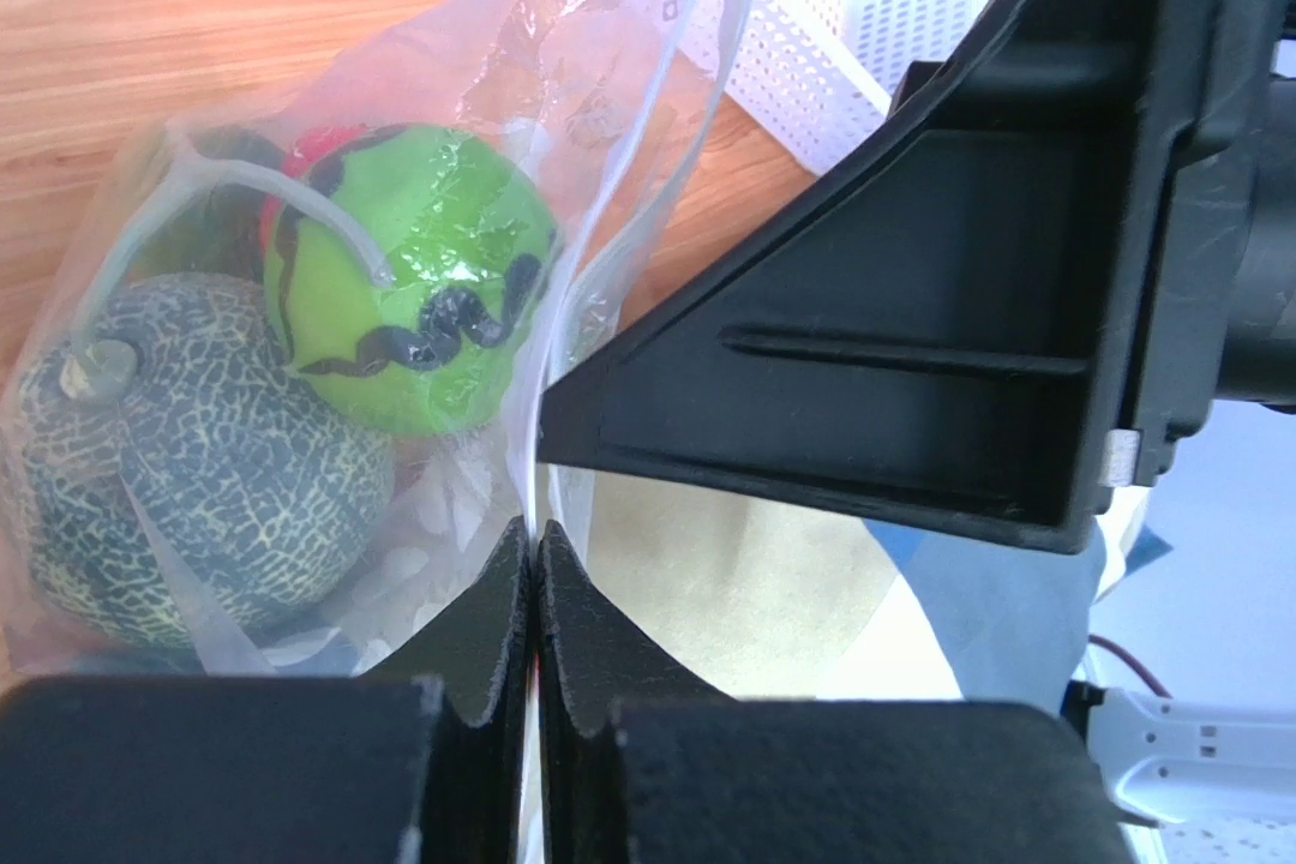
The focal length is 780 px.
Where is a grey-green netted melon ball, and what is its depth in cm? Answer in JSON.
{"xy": [258, 478], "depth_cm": 19.1}
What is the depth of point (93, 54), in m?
0.310
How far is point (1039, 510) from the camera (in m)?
0.109
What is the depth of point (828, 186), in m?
0.112
